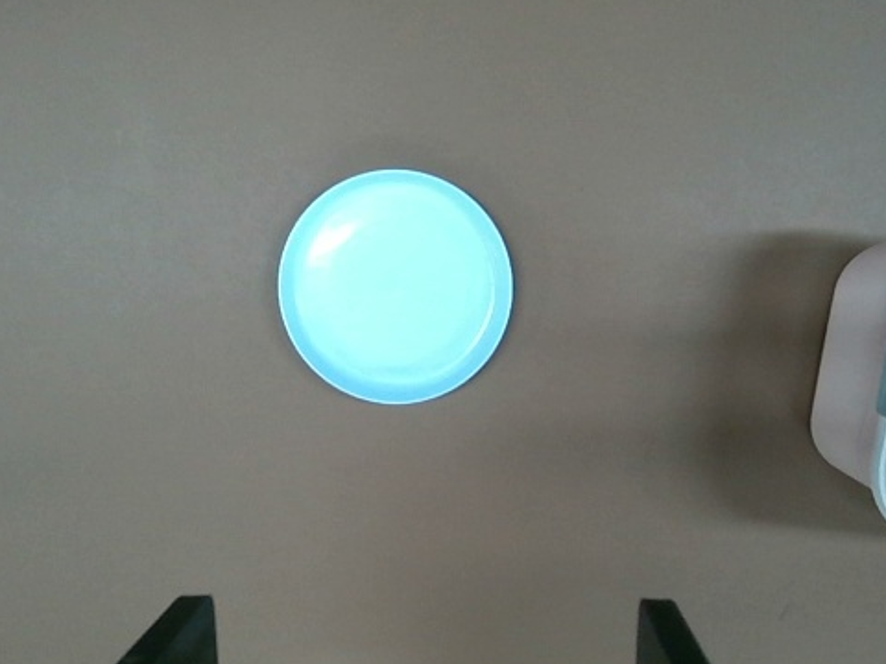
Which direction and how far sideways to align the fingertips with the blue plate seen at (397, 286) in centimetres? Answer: The horizontal offset in the image from the tool tip to the blue plate seen at (397, 286) is 5.0 centimetres to the left.
